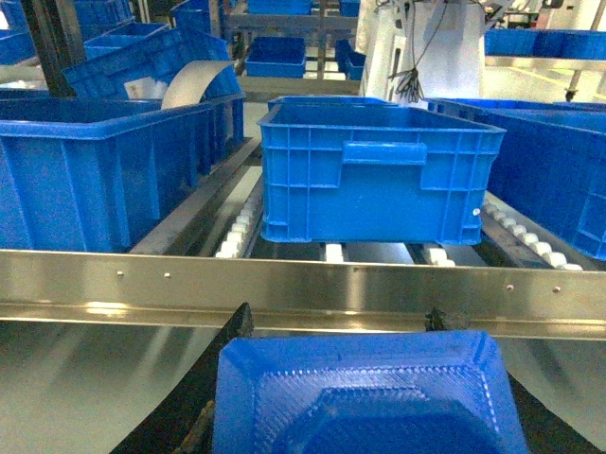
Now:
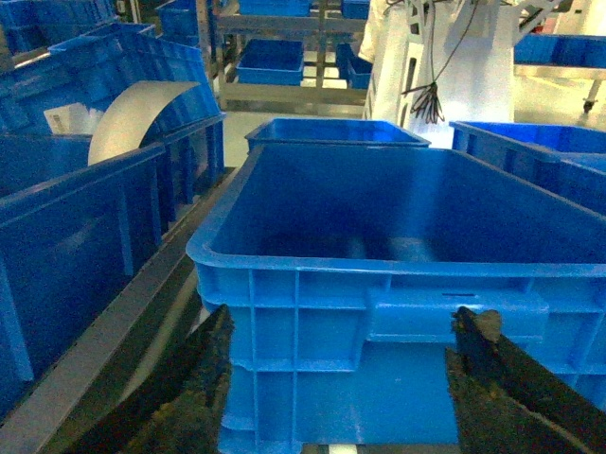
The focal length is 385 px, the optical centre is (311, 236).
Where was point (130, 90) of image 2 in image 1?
[188, 65]
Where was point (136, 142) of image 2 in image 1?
[196, 98]
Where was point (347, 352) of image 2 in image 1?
[334, 177]
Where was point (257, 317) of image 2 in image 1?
[290, 156]
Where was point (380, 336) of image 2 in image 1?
[348, 160]
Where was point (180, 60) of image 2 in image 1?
[214, 48]
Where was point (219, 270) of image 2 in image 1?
[273, 129]
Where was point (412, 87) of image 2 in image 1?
[397, 72]
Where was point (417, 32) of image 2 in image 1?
[400, 27]
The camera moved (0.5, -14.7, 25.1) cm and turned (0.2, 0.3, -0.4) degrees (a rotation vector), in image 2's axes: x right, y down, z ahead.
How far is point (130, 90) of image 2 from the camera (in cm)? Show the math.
Same point in image 1: (188, 65)
Lens distortion: small
Corrected for the turn = (188, 65) rotated by (-0.2, -0.3, 0.4) degrees = (187, 65)
Disparity in x = 187 − 130 = 57 px
Pixels from centre = 187 − 311 = -124 px
Depth = (focal length × move right − pixels from centre × move ahead) ÷ disparity = (385 × 0.5 − (-124) × 25.1) ÷ 57 = (192.5 − (-3112.4)) ÷ 57 = 3304.9 ÷ 57 = 58.0 cm
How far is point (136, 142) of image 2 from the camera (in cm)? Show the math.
Same point in image 1: (196, 98)
Lens distortion: small
Corrected for the turn = (196, 98) rotated by (-0.2, -0.3, 0.4) degrees = (195, 98)
Disparity in x = 195 − 136 = 59 px
Pixels from centre = 195 − 311 = -116 px
Depth = (focal length × move right − pixels from centre × move ahead) ÷ disparity = (385 × 0.5 − (-116) × 25.1) ÷ 59 = (192.5 − (-2911.6)) ÷ 59 = 3104.1 ÷ 59 = 52.6 cm
